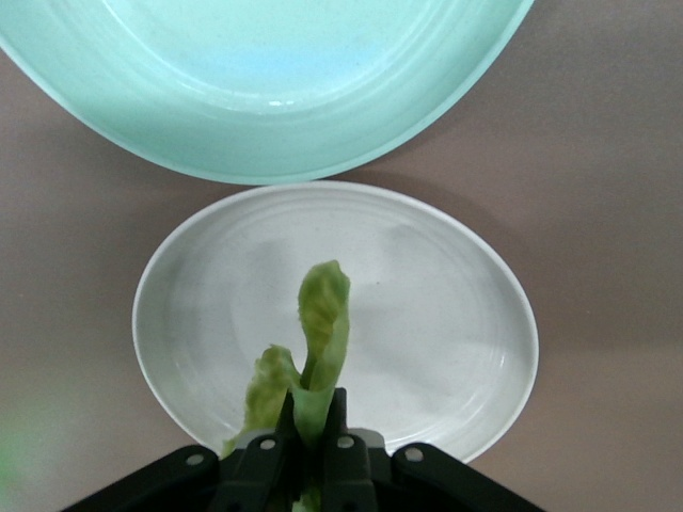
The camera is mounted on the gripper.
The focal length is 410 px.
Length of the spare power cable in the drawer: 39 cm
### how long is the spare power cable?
39 cm

### Determine the distance from the spot at column 635, row 89 to the lettuce near column 322, row 320. [cm]
14.7 centimeters

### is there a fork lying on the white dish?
No, no fork there.

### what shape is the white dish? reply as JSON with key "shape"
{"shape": "oval"}

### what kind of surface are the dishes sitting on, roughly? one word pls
Tabletop

